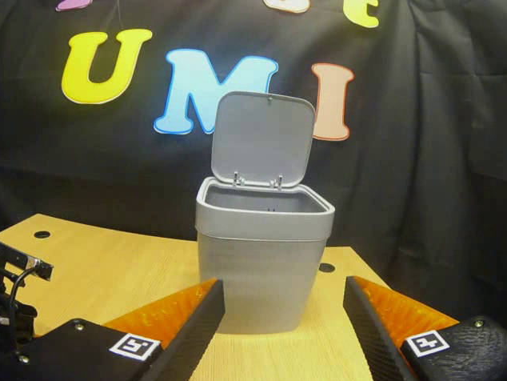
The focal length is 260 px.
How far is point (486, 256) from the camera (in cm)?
62.9
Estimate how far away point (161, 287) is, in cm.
46.2
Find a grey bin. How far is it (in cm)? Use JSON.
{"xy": [265, 219], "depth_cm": 32.5}
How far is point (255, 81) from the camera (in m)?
0.75
